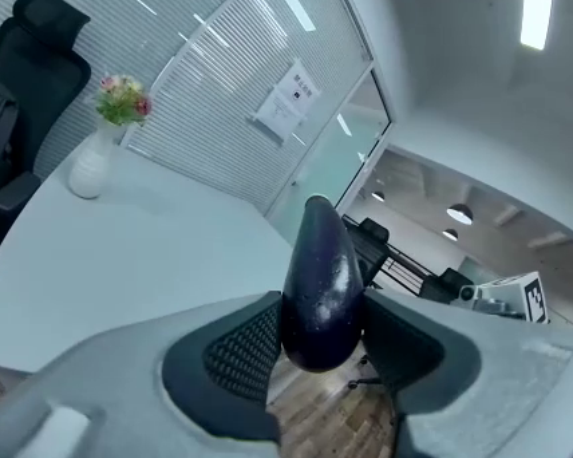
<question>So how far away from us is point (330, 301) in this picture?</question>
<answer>0.10 m</answer>
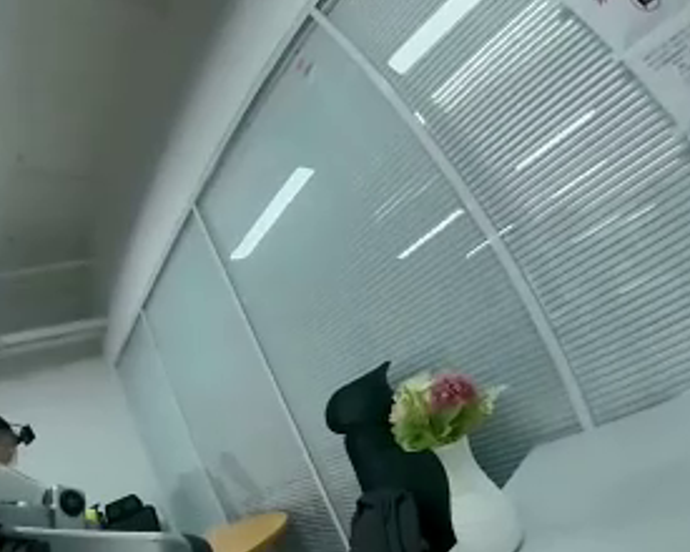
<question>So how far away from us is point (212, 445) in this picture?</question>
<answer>2.10 m</answer>
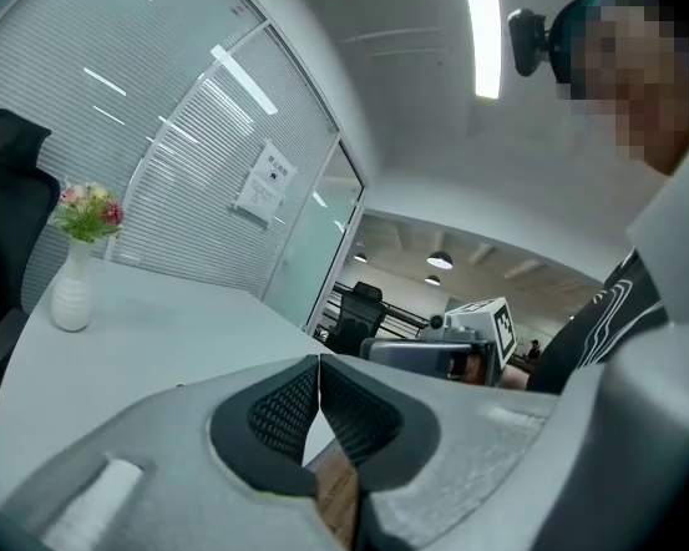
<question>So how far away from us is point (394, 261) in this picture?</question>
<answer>5.54 m</answer>
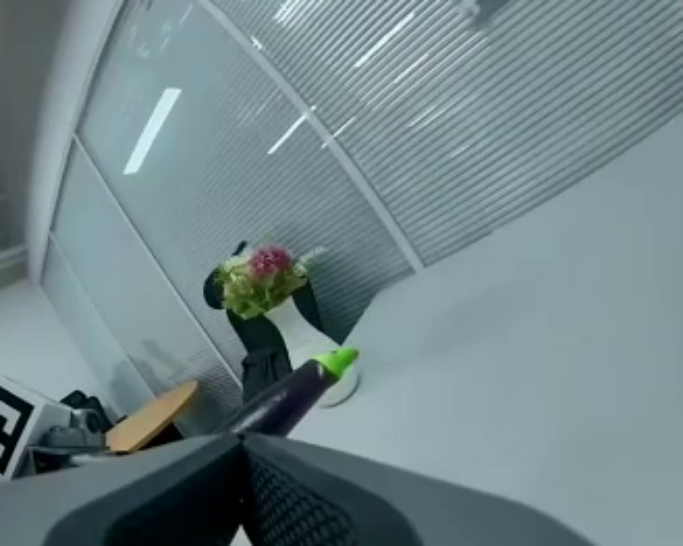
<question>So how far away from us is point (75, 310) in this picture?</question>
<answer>2.19 m</answer>
